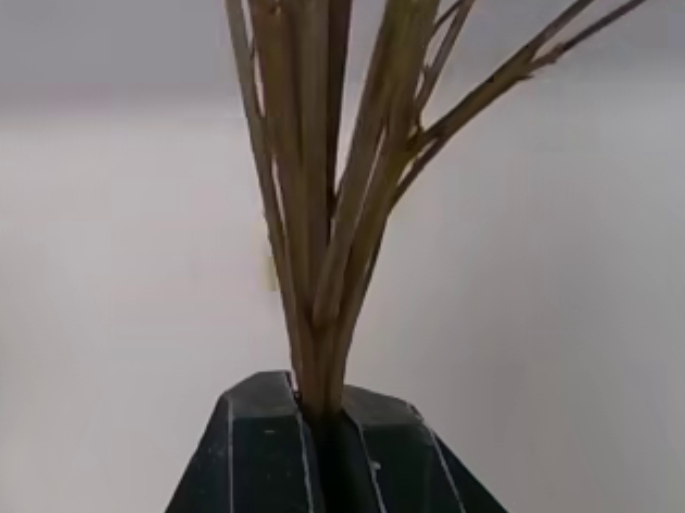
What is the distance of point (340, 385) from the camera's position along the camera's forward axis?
0.089 metres

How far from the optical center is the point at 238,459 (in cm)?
7.2

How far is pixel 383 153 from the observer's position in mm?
89

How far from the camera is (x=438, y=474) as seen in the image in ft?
0.240

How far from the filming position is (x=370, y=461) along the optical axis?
0.241 ft

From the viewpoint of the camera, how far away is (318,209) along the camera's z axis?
0.086 m
